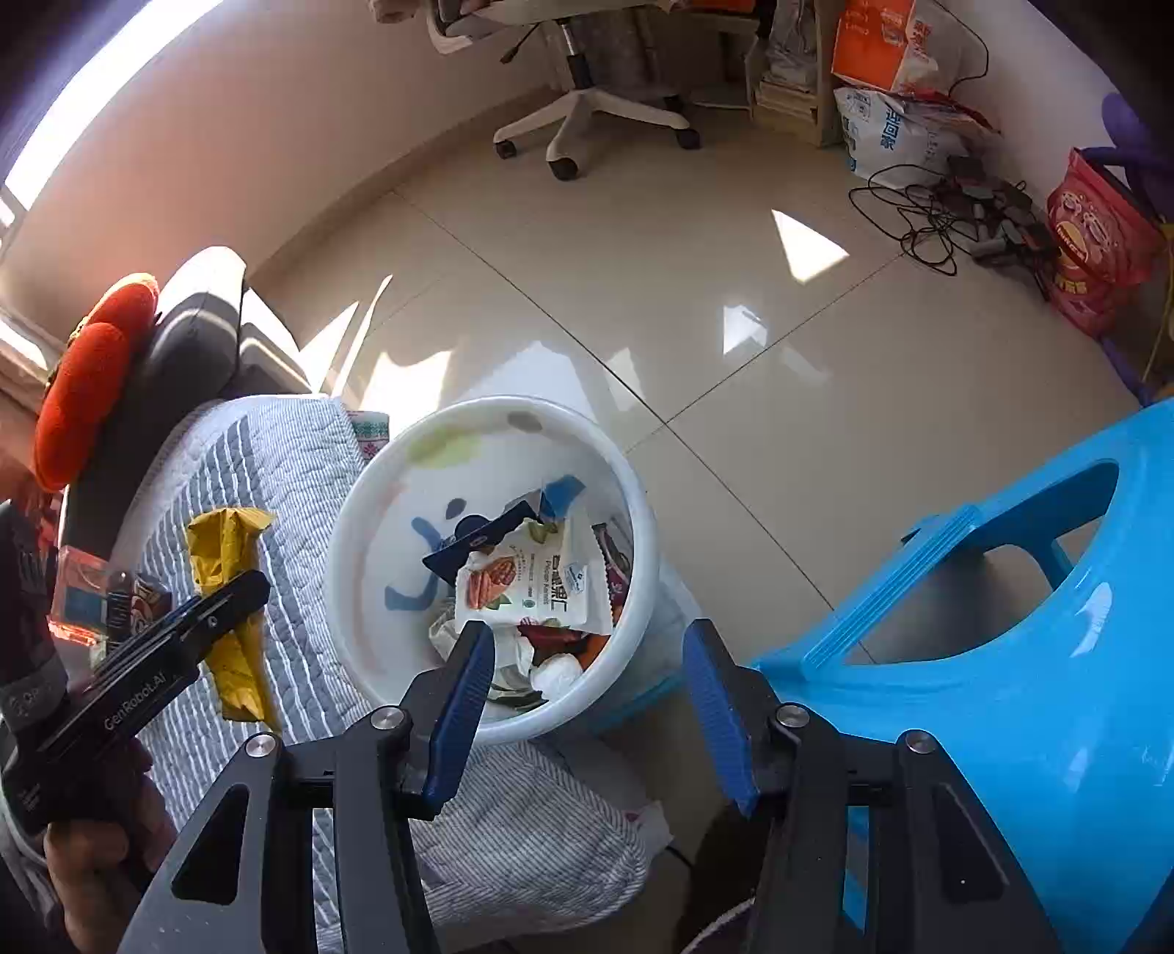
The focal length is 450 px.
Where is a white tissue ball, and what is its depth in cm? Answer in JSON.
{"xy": [560, 671], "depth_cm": 26.7}
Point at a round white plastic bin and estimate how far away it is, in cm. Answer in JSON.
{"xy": [483, 452], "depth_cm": 28.3}
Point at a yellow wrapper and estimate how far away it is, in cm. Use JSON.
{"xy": [221, 538], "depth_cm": 17.0}
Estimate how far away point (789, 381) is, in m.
0.553
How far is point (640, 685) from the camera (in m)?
0.347
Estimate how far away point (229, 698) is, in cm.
16.4
